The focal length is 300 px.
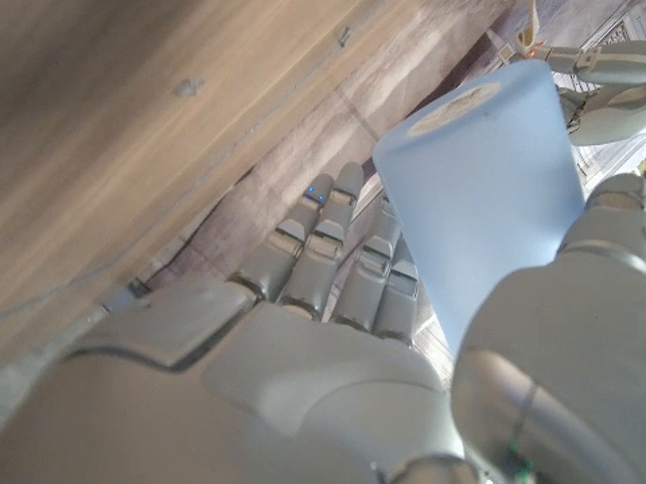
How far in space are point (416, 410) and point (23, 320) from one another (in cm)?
47.4

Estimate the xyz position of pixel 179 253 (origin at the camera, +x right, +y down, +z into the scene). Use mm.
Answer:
(-325, 27, 750)

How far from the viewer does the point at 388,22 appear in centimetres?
50.1

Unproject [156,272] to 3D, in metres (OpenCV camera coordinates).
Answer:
(-0.373, 0.066, 0.748)

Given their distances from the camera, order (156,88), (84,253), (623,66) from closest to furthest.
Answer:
(156,88) → (623,66) → (84,253)

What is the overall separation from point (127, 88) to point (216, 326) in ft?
0.51

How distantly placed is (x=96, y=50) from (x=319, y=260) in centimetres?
12.2

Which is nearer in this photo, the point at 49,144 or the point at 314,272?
the point at 314,272

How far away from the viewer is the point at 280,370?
2.42 inches

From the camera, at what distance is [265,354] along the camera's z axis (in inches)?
2.52

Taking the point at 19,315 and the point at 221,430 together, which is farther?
the point at 19,315

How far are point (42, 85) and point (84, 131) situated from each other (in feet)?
0.14

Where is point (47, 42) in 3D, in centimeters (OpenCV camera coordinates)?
(-9.4, -6.4, 12.2)

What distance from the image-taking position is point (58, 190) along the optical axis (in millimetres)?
206

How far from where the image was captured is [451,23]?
2.011ft

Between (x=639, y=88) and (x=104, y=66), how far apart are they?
40.7 centimetres

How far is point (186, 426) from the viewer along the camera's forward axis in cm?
5.2

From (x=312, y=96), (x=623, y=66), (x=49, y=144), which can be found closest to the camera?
(x=49, y=144)

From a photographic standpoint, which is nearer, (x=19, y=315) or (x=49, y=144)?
(x=49, y=144)

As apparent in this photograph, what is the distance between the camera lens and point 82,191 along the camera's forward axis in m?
0.23

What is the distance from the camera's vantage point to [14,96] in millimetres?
131

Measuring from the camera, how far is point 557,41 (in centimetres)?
58.3

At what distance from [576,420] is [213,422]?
57 millimetres
